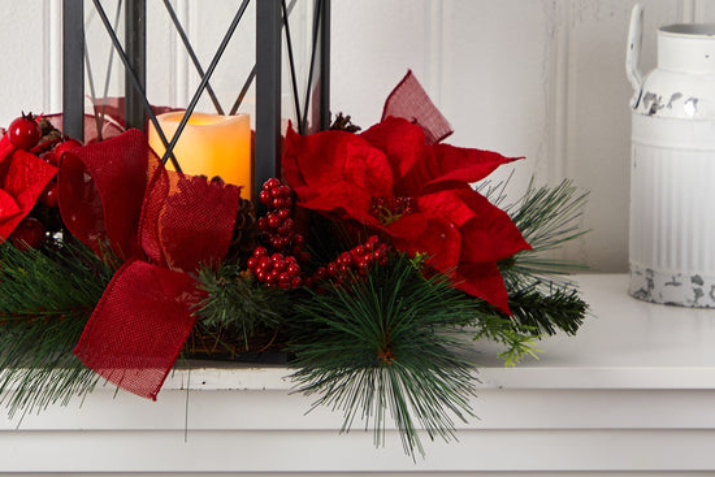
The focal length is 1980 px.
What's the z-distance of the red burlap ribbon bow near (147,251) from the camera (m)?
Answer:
Its depth is about 1.407 meters.
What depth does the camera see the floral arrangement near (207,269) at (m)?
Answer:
The depth is 1.386 meters.
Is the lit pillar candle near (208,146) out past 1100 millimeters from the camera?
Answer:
yes
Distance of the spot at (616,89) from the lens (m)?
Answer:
I'd estimate 1.770 meters.
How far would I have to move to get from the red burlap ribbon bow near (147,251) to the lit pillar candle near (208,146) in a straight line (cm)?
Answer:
I'd say 9.1 centimeters.
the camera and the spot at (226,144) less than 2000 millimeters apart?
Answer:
yes
